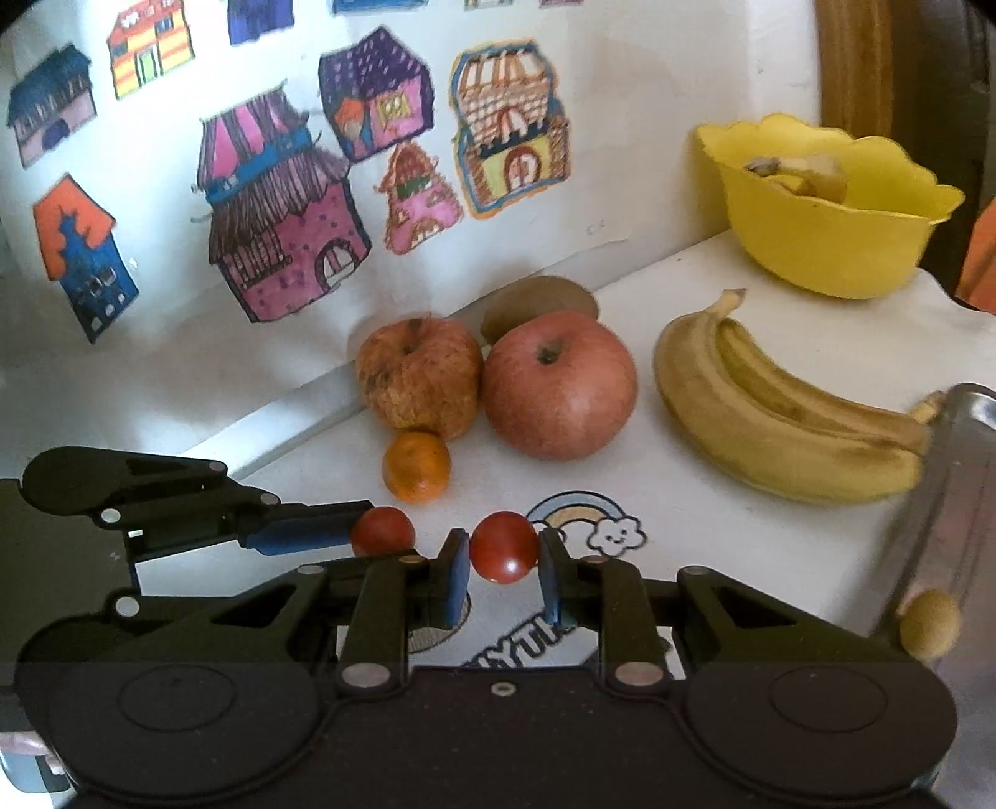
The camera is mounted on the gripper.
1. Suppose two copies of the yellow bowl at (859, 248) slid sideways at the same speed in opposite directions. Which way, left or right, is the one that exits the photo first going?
Right.
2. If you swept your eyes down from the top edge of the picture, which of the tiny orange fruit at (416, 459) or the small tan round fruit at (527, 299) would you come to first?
The small tan round fruit.
